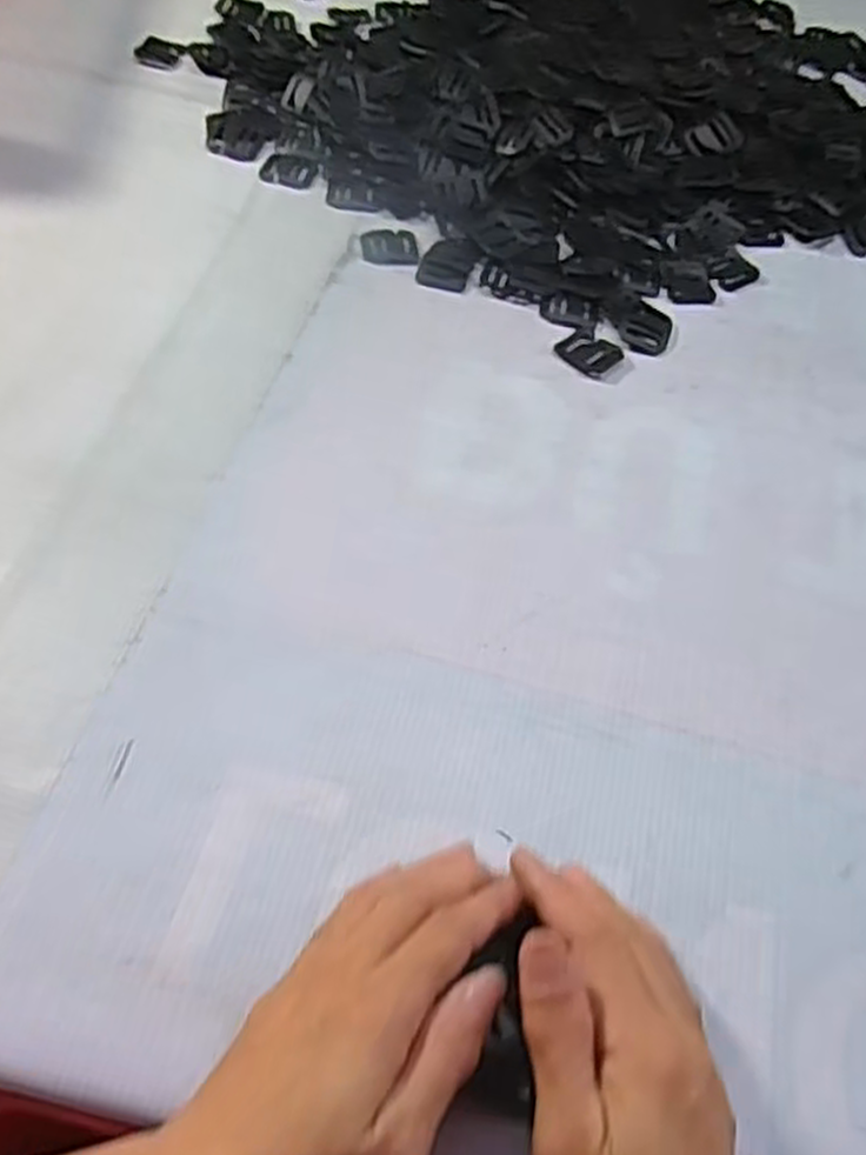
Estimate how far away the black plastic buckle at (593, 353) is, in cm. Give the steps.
Edges: (563, 338), (612, 372)
True span ~ 3.5 cm
Span in the image = sqrt((612 - 563)**2 + (372 - 338)**2) = 60 px
Focal length ~ 930 px
Distance = focal length * true span / span in the image = 930 * 3.5 / 60 = 54.2 cm
